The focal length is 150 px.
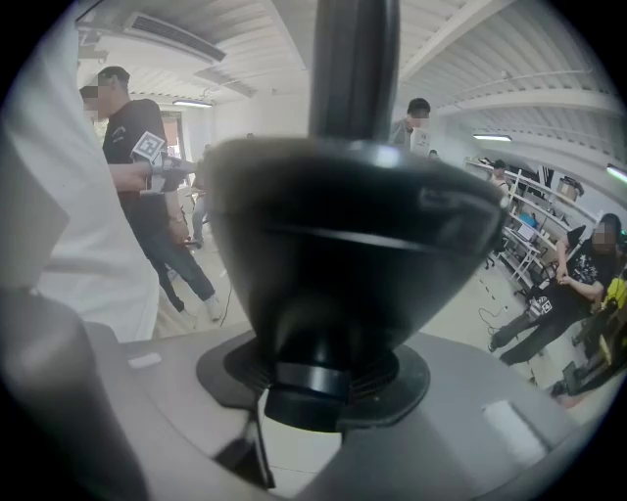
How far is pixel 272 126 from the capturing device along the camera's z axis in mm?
3269

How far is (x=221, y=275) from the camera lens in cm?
136.8

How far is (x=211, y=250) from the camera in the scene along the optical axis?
1676 mm

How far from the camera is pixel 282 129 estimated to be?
3301mm

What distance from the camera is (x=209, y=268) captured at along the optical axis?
1.427m

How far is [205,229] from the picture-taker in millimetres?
2107

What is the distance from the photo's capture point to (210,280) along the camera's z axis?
130.2 centimetres

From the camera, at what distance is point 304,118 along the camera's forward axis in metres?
3.103
